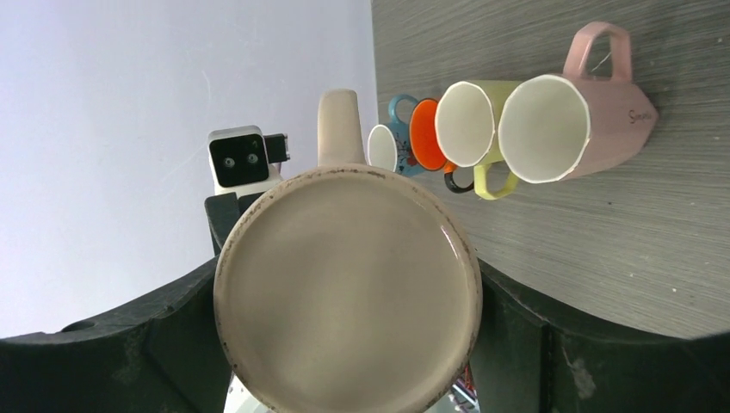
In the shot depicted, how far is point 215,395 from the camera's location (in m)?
0.101

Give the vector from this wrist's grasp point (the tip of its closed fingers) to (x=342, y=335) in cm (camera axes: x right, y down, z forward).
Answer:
(-0.2, 1.7, -4.5)

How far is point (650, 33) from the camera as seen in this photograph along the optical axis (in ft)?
0.997

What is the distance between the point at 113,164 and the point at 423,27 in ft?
1.794

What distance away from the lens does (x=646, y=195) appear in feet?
1.075

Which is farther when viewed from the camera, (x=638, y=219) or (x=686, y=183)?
(x=638, y=219)

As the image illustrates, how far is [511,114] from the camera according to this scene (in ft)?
1.018

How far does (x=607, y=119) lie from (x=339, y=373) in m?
0.262

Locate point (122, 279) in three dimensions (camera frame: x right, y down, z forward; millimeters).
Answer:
(-422, 121, 656)

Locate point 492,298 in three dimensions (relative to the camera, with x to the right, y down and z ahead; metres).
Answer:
(0.035, 0.023, 0.098)

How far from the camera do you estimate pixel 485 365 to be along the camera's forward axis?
10.3cm

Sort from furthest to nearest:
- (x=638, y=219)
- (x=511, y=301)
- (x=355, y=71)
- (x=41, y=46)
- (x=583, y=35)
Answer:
(x=355, y=71)
(x=41, y=46)
(x=638, y=219)
(x=583, y=35)
(x=511, y=301)

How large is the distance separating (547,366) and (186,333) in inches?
3.02

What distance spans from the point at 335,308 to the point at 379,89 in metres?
0.654

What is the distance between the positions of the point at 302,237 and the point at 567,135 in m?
0.293

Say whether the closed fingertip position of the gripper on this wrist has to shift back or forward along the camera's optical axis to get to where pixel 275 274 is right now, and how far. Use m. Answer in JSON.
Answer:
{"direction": "back", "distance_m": 0.046}

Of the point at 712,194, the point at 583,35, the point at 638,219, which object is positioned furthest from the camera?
the point at 638,219

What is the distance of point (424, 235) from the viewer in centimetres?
10.2

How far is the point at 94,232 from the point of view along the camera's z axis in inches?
24.55

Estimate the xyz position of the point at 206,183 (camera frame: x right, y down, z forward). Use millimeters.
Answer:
(-284, -50, 685)

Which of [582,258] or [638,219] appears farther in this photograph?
[582,258]

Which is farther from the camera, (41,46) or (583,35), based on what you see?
(41,46)

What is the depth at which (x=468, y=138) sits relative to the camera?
1.216ft

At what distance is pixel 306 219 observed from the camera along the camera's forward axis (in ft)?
0.339

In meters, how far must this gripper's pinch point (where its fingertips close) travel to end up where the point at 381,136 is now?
0.394

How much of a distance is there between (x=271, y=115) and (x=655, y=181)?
601mm

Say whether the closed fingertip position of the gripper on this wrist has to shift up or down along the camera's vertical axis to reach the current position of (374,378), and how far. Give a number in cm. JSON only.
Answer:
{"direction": "down", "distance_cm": 2.9}
